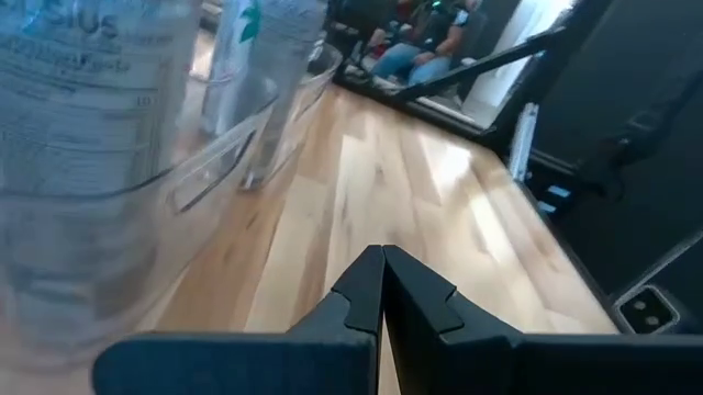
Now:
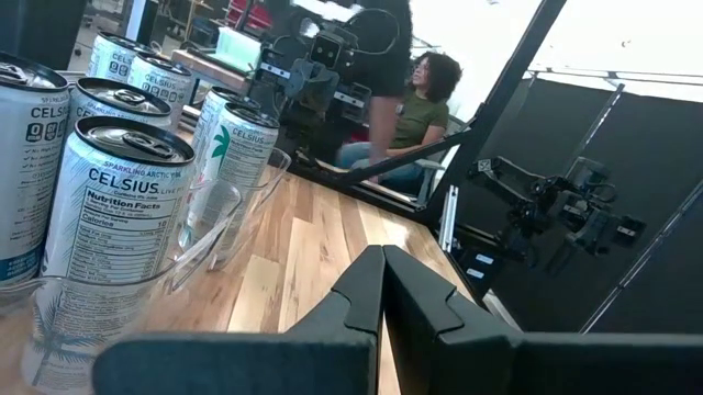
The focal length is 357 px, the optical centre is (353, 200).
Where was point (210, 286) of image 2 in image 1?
[244, 210]
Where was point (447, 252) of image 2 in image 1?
[519, 181]
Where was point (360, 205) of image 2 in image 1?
[418, 126]
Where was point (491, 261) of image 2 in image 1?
[567, 194]
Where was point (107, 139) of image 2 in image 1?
out of view
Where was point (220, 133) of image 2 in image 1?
[249, 5]
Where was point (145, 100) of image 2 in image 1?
out of view
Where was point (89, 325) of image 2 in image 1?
[62, 256]
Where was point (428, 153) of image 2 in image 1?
[505, 61]
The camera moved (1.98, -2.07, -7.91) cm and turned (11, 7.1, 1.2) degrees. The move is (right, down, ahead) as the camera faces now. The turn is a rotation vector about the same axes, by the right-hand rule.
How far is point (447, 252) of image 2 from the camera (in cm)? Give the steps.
Match in image 1: (519, 181)
Lens distortion: small
Corrected for the turn = (519, 181) rotated by (-11, -7.1, -1.2) degrees = (469, 246)
Disparity in x = 469 - 447 = 22 px
Pixels from centre = 469 - 353 = 116 px
Depth = (focal length × move right - pixels from centre × move ahead) / disparity = (357 × 1.98 - 116 × (-7.91)) / 22 = (706.86 - (-917.56)) / 22 = 1624.42 / 22 = 73.8 cm
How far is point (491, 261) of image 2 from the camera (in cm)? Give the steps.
Match in image 1: (567, 194)
Lens distortion: small
Corrected for the turn = (567, 194) rotated by (-11, -7.1, -1.2) degrees = (514, 258)
Disparity in x = 514 - 491 = 23 px
Pixels from centre = 514 - 353 = 161 px
Depth = (focal length × move right - pixels from centre × move ahead) / disparity = (357 × 1.98 - 161 × (-7.91)) / 23 = (706.86 - (-1273.51)) / 23 = 1980.37 / 23 = 86.1 cm
